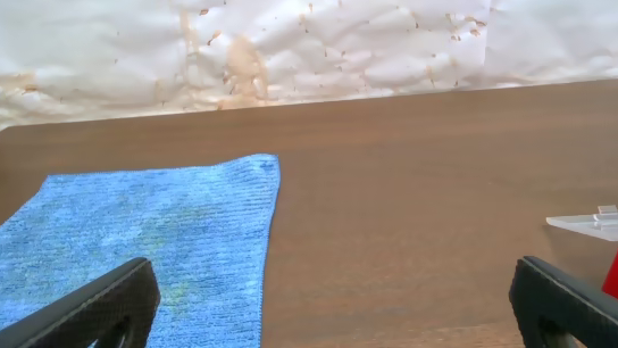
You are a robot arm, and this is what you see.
Is the cloth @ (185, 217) sitting left or right of the fingertips?
=> left
What advance is still needed to bring the fingertips level with the cloth?
=> approximately 22.2 centimetres
